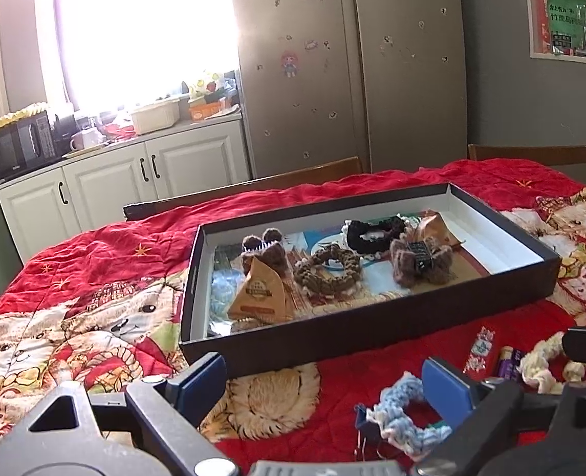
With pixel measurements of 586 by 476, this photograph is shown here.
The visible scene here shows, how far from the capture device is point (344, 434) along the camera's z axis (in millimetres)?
207

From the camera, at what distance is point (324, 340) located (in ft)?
0.86

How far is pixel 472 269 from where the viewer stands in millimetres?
333

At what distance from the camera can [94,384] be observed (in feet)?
0.89

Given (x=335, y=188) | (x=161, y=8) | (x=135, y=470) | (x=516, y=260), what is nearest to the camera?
(x=135, y=470)

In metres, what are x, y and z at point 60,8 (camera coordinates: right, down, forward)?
(-1.406, -1.376, 1.632)

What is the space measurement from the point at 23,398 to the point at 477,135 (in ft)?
5.66

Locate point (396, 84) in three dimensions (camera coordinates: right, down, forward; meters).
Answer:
(0.387, -0.600, 1.349)

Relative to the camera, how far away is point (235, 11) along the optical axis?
1.15 meters

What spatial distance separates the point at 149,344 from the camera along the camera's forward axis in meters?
0.31

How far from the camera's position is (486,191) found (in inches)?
20.19

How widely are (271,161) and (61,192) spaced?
1084 millimetres

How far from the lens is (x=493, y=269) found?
328 mm

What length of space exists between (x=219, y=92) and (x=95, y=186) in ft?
2.42

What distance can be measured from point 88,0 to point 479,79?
6.974 ft

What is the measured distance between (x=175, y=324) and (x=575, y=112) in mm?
1269

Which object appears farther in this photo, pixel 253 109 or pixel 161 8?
pixel 161 8

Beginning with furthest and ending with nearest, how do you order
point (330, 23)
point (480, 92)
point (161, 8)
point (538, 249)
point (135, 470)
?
point (161, 8) → point (480, 92) → point (330, 23) → point (538, 249) → point (135, 470)

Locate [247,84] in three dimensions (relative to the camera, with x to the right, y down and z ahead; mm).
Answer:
(-167, -547, 1274)

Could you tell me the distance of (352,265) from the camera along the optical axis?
0.34 m

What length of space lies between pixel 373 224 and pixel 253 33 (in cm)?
108.4

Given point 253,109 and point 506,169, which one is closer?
point 506,169

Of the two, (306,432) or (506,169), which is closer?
(306,432)
